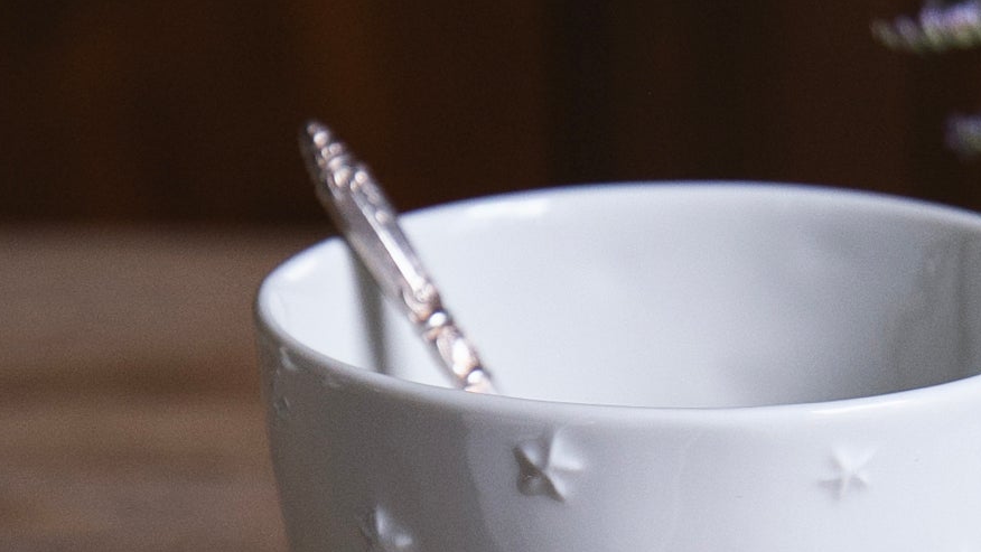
distance camera to the silver spoon:
0.460 metres
true distance the mug rim near x=693, y=413 to the silver spoon near x=390, y=253:
0.072 metres
the spot at pixel x=771, y=454 range from camera:
0.404 metres
camera distance difference the spot at pixel x=399, y=302 vs the mug rim near x=693, y=413:
0.063 metres
depth of the spot at pixel x=235, y=460:
0.645 metres
3D distance between the spot at pixel x=771, y=454 and the spot at pixel x=399, y=302:
0.076 metres
